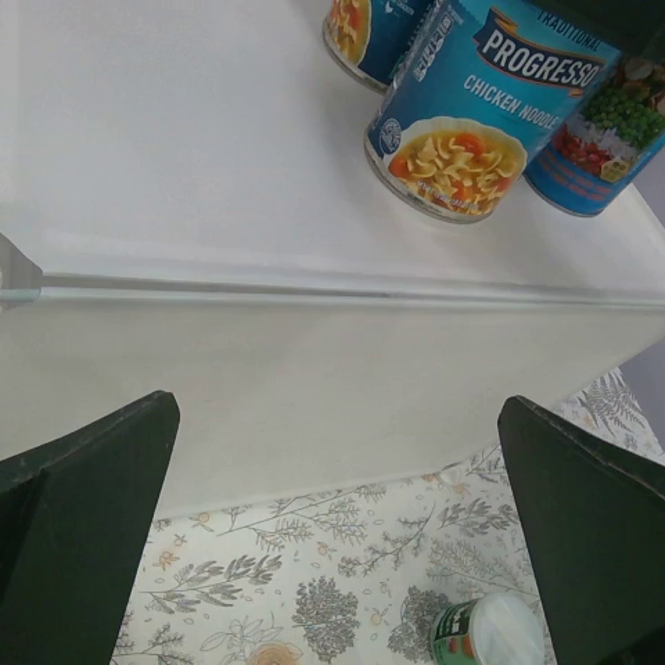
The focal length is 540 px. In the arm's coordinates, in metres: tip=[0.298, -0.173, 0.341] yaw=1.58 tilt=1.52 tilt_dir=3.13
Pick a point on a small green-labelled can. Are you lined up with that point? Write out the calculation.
Small green-labelled can: at (492, 635)
Going straight down, the gripper lands at: (146, 611)
Error right in the picture: about 0.254 m
Error up in the picture: about -0.009 m
Picture right, in the arm's axes = (cos(yaw), sin(yaw)) = (cos(1.58), sin(1.58)) = (-0.009, 1.000)
Picture up, in the arm's axes = (-sin(yaw), cos(yaw)) = (-1.000, -0.009)
Move = error right * picture right + error up * picture up = 0.254 * (-0.009, 1.000) + (-0.009) * (-1.000, -0.009) = (0.007, 0.254) m
Goal = tip + move = (0.298, -0.173) + (0.007, 0.254) = (0.305, 0.081) m
Distance to move = sqrt(0.007^2 + 0.254^2) = 0.254 m
Lined up (within 0.02 m)? 0.254 >= 0.02, so no
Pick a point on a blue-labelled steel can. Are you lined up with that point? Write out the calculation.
Blue-labelled steel can: at (481, 111)
Going straight down, the gripper lands at: (146, 611)
Error right in the picture: about 0.057 m
Error up in the picture: about 0.147 m
Picture right, in the arm's axes = (cos(yaw), sin(yaw)) = (cos(1.58), sin(1.58)) = (-0.009, 1.000)
Picture up, in the arm's axes = (-sin(yaw), cos(yaw)) = (-1.000, -0.009)
Move = error right * picture right + error up * picture up = 0.057 * (-0.009, 1.000) + 0.147 * (-1.000, -0.009) = (-0.148, 0.056) m
Goal = tip + move = (0.298, -0.173) + (-0.148, 0.056) = (0.150, -0.117) m
Distance to move = sqrt((-0.148)^2 + 0.056^2) = 0.158 m
Lined up (within 0.02 m)? 0.158 >= 0.02, so no
